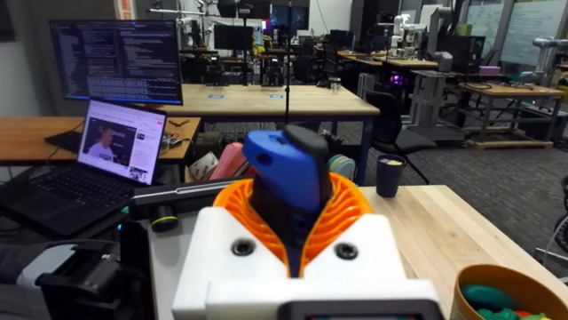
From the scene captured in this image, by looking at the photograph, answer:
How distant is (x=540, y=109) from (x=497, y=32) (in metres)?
1.58

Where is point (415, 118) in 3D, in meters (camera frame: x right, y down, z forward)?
(1.503, -0.431, 3.818)

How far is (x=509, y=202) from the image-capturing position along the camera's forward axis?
2.53 m

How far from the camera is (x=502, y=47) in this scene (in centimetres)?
491.1

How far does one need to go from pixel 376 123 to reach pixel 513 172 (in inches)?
65.53

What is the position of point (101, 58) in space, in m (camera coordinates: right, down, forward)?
(-0.828, -0.431, 1.440)

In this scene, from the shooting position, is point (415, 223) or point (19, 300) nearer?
point (19, 300)

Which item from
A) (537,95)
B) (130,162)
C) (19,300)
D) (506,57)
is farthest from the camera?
(506,57)

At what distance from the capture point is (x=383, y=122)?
91.60 inches

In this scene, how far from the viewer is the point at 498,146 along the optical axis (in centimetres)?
360.9

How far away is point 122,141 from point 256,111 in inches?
48.30

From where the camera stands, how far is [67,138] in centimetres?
147.2

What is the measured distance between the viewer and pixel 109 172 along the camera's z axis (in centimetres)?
93.7

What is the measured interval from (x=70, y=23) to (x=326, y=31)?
5491 millimetres

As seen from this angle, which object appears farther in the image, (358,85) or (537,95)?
(358,85)

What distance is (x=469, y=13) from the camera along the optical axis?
5.23m

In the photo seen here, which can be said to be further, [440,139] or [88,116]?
[440,139]

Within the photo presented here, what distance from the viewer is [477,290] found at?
1.654 ft

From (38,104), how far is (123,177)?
8.372ft

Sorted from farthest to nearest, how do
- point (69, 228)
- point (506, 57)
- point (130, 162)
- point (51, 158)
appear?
point (506, 57) > point (51, 158) > point (130, 162) > point (69, 228)

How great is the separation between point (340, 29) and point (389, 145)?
15.061ft

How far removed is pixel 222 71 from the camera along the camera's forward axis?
2.98m

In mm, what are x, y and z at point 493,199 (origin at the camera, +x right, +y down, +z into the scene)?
(1619, 349, 2549)
